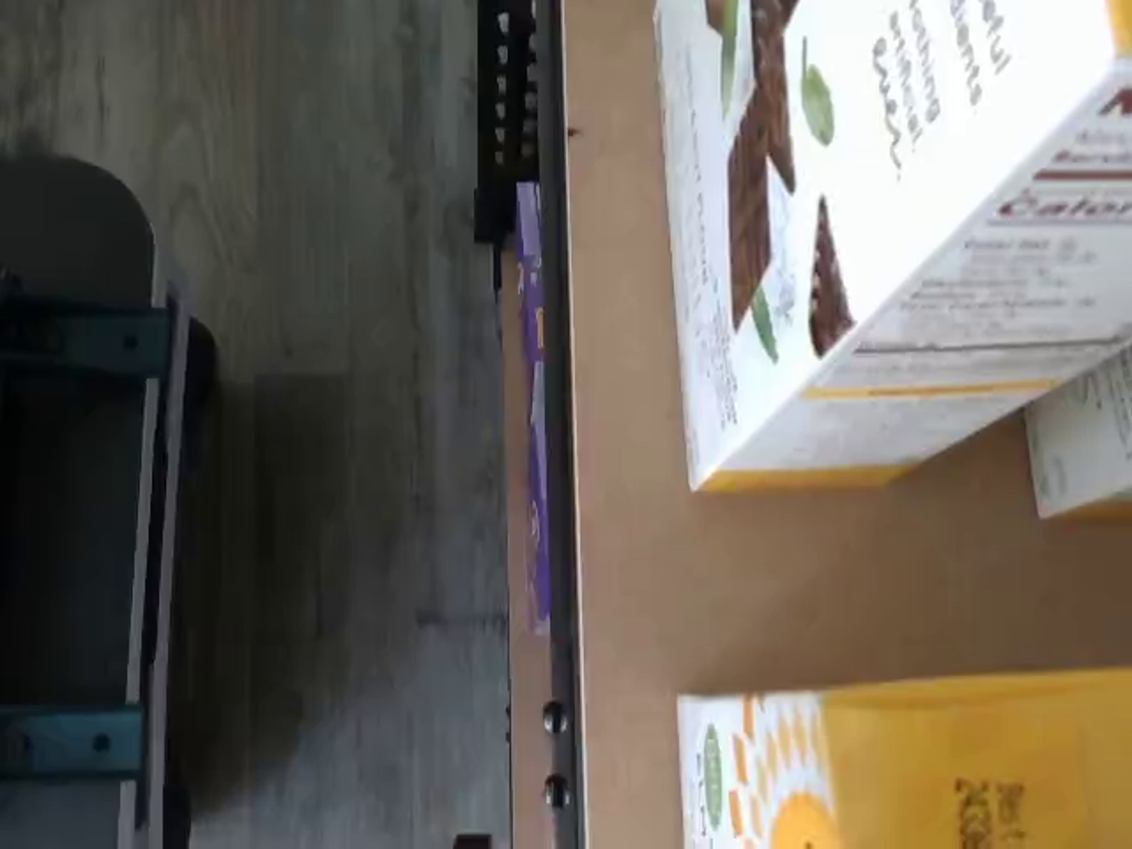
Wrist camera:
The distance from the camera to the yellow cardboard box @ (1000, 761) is 0.14 m.
